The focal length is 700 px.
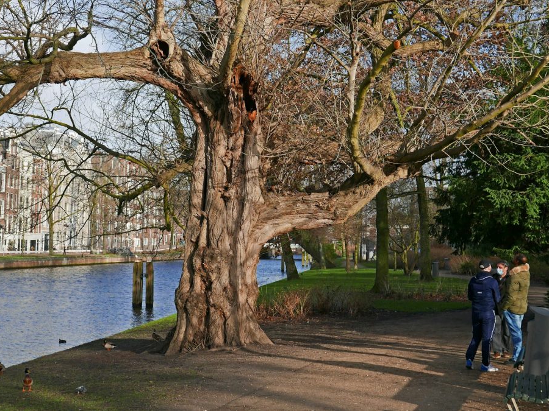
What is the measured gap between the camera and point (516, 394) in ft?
22.7

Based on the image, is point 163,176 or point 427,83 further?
point 163,176

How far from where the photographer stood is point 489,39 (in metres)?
14.9

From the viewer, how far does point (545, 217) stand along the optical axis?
15.5m

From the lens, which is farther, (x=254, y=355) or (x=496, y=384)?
(x=254, y=355)

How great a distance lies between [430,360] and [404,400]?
3341 millimetres

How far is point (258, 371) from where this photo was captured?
33.2 ft

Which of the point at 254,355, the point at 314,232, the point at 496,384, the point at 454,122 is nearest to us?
the point at 496,384

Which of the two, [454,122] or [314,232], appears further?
[314,232]

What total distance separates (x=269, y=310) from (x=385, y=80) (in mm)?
7599

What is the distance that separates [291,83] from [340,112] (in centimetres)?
179

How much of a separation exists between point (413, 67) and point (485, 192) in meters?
3.44

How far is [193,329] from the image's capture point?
1234 centimetres

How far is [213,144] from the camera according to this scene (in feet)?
41.6

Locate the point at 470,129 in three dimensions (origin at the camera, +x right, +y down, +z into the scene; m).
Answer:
(3.07, -1.20, 11.01)

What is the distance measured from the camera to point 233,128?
1251 centimetres

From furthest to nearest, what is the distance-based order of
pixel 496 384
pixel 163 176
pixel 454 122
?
pixel 163 176
pixel 454 122
pixel 496 384

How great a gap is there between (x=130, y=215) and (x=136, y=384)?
37.2 feet

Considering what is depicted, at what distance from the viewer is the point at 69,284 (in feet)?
135

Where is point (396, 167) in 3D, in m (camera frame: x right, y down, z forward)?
(2.31, -0.73, 13.23)

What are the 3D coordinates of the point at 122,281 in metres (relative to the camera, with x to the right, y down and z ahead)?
(-10.07, 5.00, 46.07)

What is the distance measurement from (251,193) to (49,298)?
22225 mm

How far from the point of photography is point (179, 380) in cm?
962
